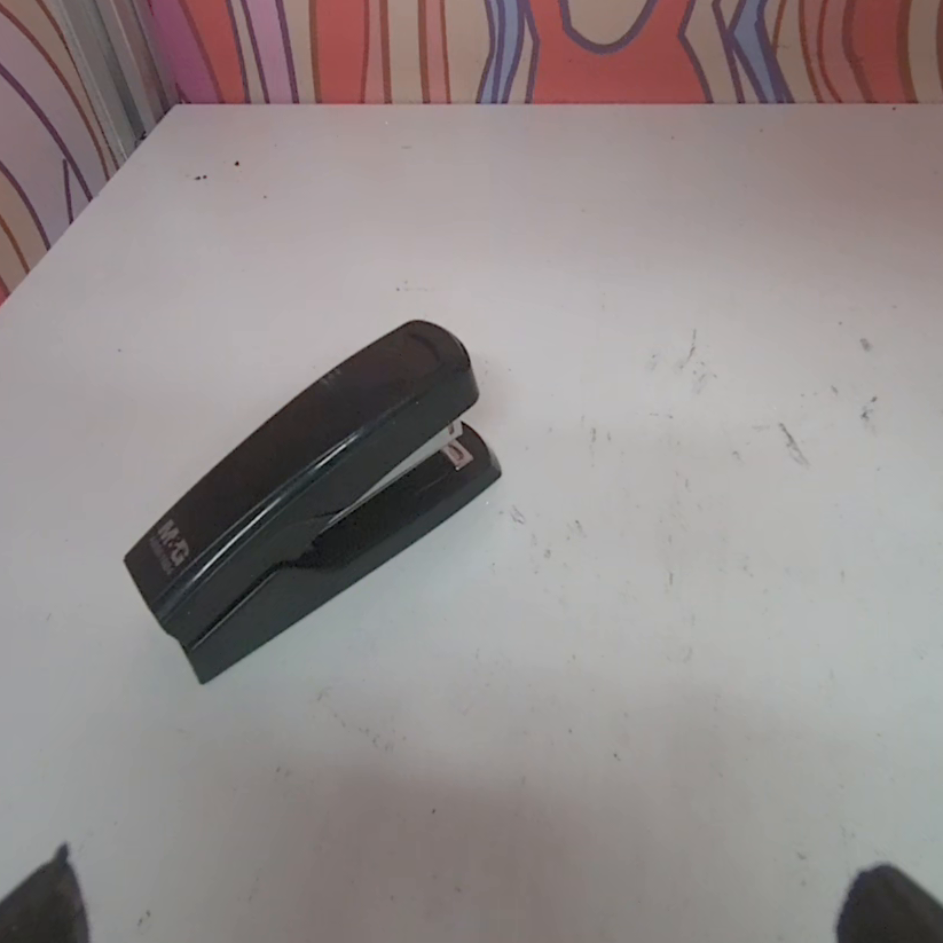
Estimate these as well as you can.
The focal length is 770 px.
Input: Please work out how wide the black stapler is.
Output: 47 mm.
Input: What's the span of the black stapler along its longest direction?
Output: 97 mm.
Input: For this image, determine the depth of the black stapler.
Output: 196 mm.
